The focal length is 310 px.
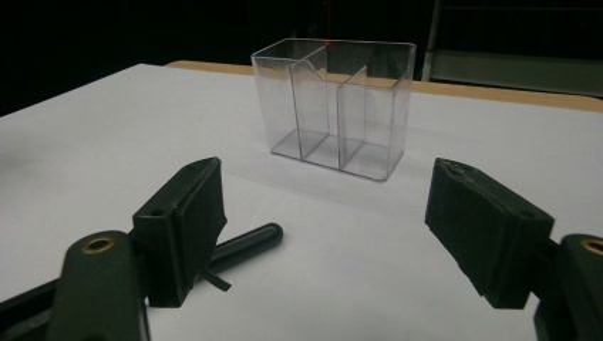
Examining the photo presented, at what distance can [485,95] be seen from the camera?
440 mm

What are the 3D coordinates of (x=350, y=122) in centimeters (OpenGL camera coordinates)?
(4.0, 3.9, -24.8)

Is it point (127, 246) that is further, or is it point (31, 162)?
point (31, 162)

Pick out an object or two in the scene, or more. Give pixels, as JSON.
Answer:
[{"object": "clear organizer", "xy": [336, 107]}]

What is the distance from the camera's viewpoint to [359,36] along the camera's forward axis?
1.806 meters

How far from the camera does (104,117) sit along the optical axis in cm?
44.9

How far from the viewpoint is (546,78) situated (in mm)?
1355

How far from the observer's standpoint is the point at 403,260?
0.668 ft

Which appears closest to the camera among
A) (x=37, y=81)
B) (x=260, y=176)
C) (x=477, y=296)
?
(x=477, y=296)

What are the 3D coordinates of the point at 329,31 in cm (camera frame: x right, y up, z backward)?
(18.4, 88.1, -194.3)

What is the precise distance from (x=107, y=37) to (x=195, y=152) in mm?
808

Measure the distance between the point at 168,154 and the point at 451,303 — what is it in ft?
1.001

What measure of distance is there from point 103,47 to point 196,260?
1055 mm

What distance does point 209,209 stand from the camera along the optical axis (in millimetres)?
92

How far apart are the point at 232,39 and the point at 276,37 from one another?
30.2cm

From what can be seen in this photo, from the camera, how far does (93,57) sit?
87.8 centimetres

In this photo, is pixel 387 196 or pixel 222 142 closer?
pixel 387 196

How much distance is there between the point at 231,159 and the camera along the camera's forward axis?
32.4 cm
